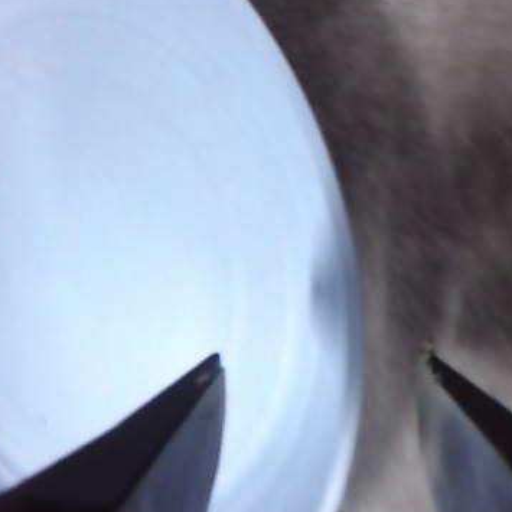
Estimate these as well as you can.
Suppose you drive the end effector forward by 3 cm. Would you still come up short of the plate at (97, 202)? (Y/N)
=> Y
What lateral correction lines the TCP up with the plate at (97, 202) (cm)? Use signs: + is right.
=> -6.0
